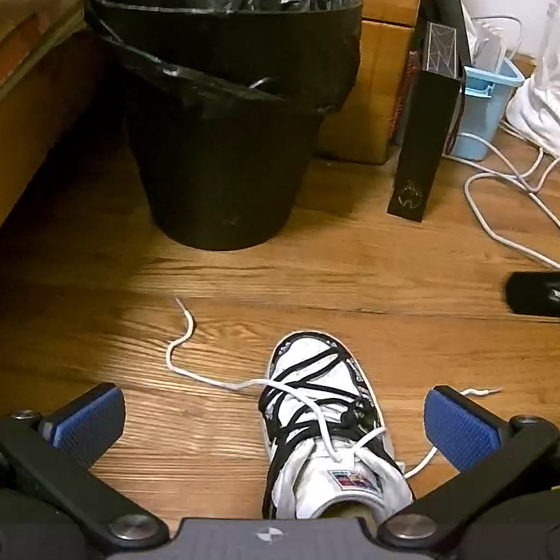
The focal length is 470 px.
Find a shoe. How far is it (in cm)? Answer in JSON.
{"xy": [318, 431], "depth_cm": 33.0}
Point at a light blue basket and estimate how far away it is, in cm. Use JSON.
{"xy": [491, 101], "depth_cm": 71.6}
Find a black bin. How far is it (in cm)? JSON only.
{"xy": [217, 115], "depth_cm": 40.2}
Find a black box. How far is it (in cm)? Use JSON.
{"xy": [427, 101], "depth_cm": 54.3}
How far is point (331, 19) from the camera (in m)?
0.377
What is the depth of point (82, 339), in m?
0.476
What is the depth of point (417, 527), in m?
0.058
